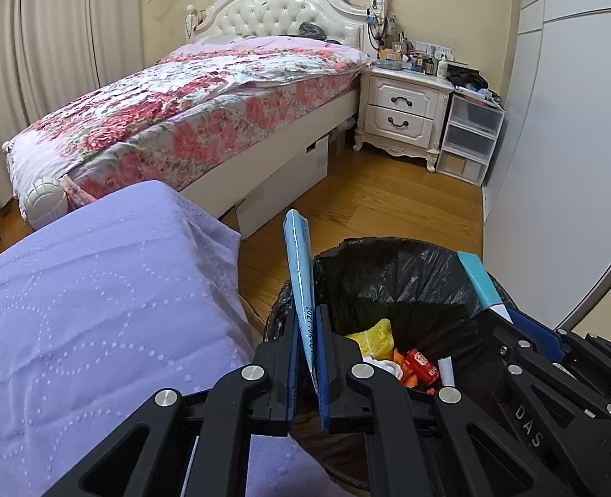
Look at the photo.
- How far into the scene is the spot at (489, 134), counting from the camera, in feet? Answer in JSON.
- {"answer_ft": 4.1}
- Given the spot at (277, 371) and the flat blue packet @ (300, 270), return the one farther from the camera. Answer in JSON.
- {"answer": "flat blue packet @ (300, 270)"}
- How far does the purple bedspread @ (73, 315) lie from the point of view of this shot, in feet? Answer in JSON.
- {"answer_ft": 0.5}
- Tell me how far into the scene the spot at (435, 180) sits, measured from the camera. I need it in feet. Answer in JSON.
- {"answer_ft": 5.0}
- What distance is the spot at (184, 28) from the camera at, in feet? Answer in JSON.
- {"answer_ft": 6.6}
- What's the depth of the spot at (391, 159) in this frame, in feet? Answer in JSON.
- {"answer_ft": 5.5}
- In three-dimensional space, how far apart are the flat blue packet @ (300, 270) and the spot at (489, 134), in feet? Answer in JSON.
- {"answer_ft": 5.5}
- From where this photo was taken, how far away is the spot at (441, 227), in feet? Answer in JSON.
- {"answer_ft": 3.9}
